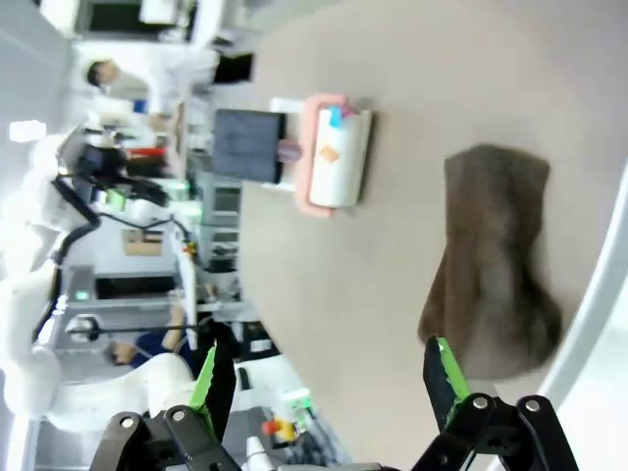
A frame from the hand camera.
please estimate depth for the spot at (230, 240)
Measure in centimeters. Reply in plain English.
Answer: Relative to the camera, the spot at (230, 240) sits at a depth of 218 centimeters.
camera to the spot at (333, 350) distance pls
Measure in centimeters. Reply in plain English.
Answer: The depth of the spot at (333, 350) is 48 centimeters.
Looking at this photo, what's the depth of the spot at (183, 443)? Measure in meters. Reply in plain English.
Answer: In camera coordinates, the spot at (183, 443) has a depth of 0.08 meters.
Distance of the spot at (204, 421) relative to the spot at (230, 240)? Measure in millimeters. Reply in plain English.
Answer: Straight-line distance, the spot at (230, 240) to the spot at (204, 421): 2141 millimeters.
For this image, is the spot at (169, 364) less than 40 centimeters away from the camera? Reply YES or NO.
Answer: NO
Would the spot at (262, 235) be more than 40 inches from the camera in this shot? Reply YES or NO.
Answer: NO
